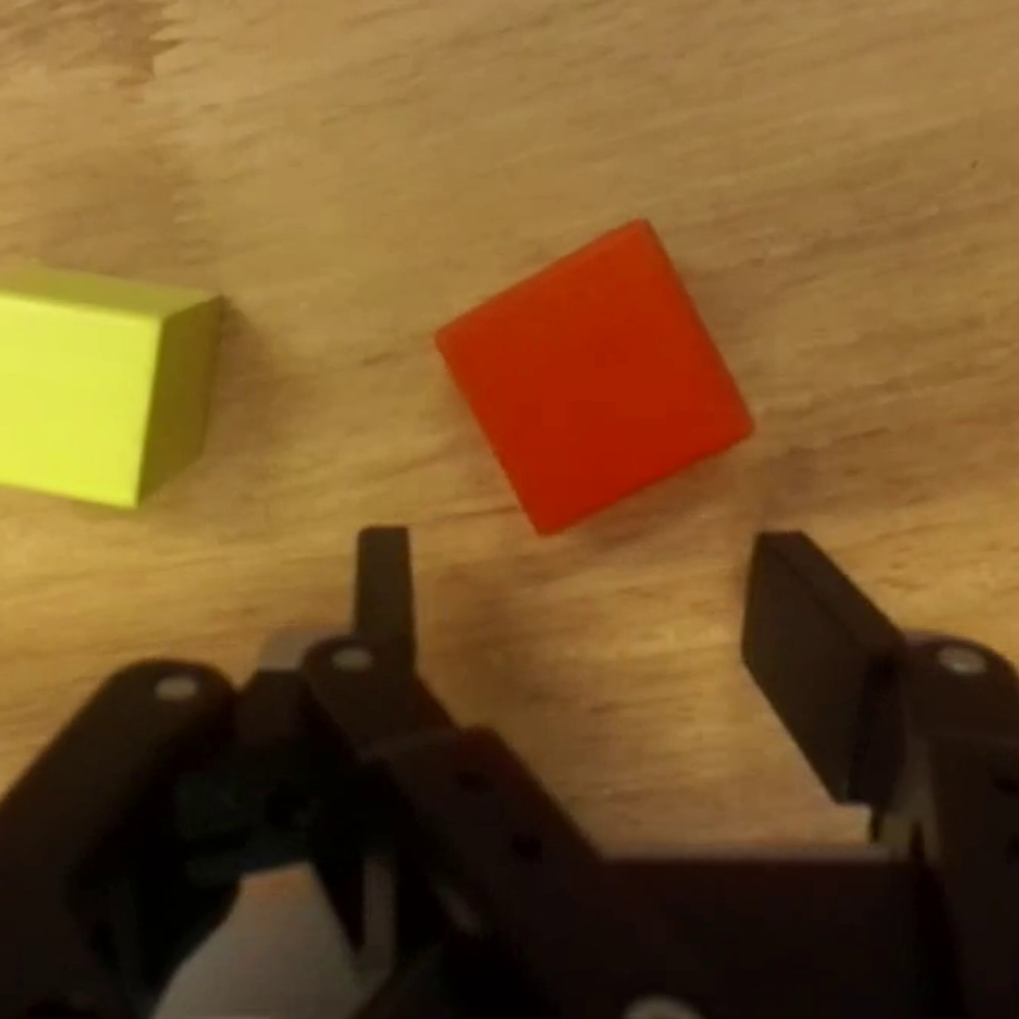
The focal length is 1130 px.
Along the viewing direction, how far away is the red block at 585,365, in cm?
It's about 15.0 cm away.
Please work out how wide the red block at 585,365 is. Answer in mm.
It measures about 32 mm.
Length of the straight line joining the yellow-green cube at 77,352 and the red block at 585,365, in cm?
Estimated: 7.2 cm.
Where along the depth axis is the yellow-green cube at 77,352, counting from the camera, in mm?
I'd say 164 mm.
